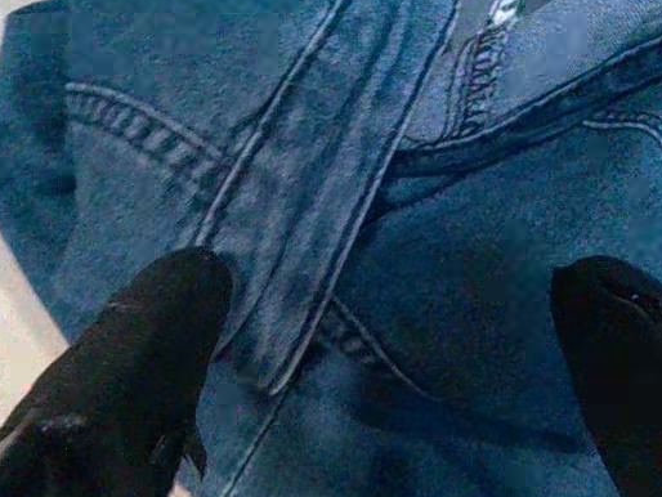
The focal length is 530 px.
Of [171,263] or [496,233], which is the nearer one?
[171,263]

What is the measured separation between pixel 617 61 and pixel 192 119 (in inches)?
4.30

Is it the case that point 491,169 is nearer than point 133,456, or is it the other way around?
point 133,456

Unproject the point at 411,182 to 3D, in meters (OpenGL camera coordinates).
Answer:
(0.023, 0.019, -0.149)

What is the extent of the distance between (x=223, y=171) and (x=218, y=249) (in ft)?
0.056

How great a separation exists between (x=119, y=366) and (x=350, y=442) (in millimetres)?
104

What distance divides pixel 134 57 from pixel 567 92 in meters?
0.110

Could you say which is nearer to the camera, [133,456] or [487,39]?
[133,456]

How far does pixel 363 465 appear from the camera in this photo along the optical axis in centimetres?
15.4

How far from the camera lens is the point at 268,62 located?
0.123 m

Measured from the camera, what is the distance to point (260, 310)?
0.114 meters

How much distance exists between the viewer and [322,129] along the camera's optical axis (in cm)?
12.3

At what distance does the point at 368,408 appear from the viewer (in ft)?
0.498

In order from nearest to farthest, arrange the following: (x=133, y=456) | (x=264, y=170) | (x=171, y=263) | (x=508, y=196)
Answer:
(x=133, y=456), (x=171, y=263), (x=264, y=170), (x=508, y=196)

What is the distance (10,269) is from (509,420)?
164 mm

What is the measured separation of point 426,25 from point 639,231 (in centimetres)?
8.1

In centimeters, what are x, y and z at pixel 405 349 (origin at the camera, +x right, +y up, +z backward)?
(2.0, -2.7, -14.0)

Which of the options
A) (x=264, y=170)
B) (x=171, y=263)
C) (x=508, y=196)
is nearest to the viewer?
(x=171, y=263)

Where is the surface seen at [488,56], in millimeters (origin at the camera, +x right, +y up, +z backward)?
(40, 49, -132)

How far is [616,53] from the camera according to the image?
0.425 feet

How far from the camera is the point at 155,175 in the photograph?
120mm

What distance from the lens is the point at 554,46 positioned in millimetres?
129

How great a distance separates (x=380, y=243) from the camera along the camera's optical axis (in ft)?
0.485
